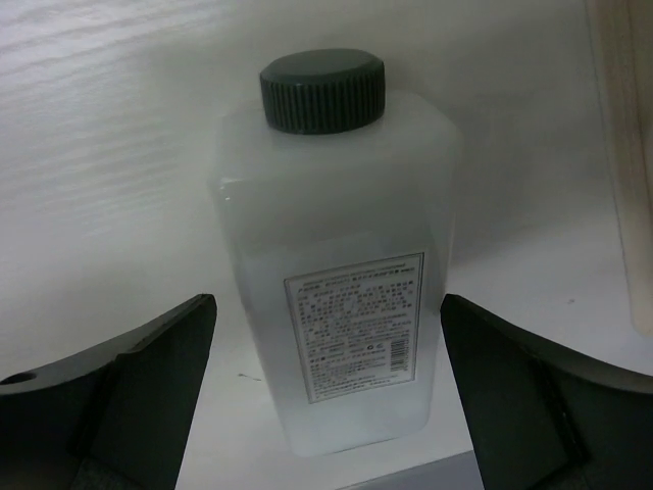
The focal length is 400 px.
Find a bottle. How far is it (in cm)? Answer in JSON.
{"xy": [332, 183], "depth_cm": 10.9}
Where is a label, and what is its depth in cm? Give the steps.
Pixel: (354, 313)
Edge pixels: (297, 341), (419, 316)
Size in the image = √((419 - 297)² + (341 - 316)²) = 125 px
Real size ≈ 4.6 cm
Depth = focal length × real size / size in the image = 400 × 4.6 / 125 = 14.7 cm
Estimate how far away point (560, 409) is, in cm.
7.2
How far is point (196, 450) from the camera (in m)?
0.27
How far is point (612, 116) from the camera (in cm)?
16.2
